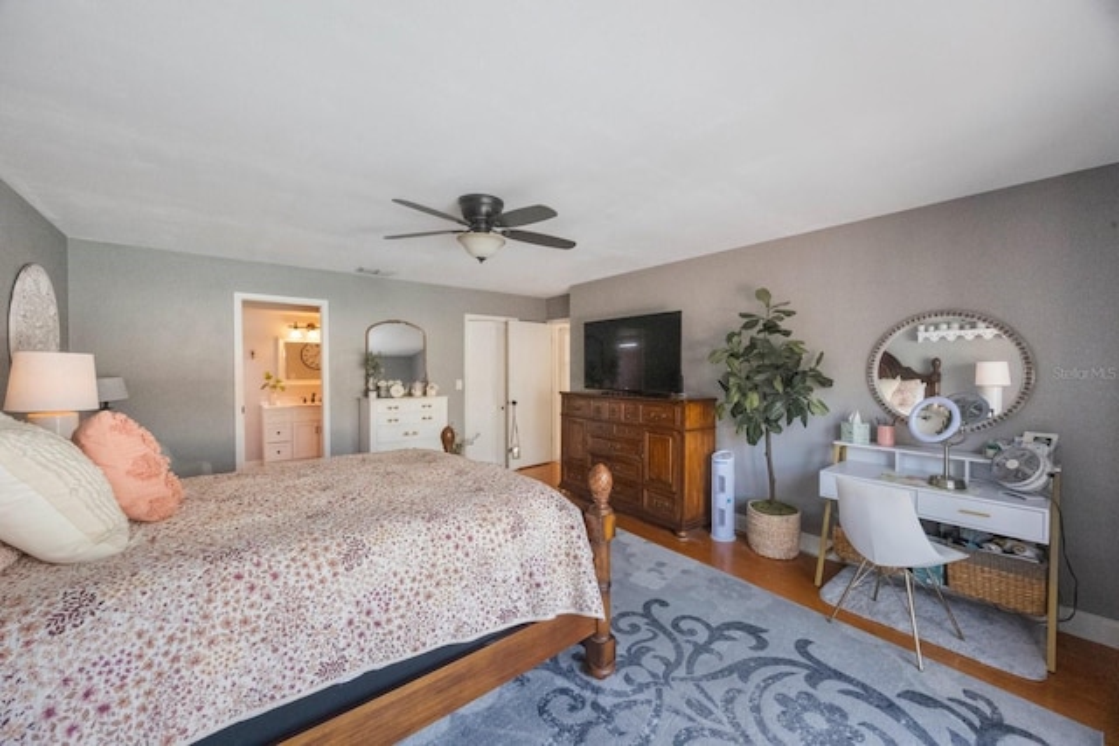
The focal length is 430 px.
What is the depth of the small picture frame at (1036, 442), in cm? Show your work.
Edges: (1023, 432), (1056, 447)
True size ≈ 19.1 cm
Apparent size = sqrt((1056 - 1023)^2 + (447 - 432)^2) = 36 px
Depth = focal length * true size / apparent size = 430 * 19.1 / 36 = 228.1 cm
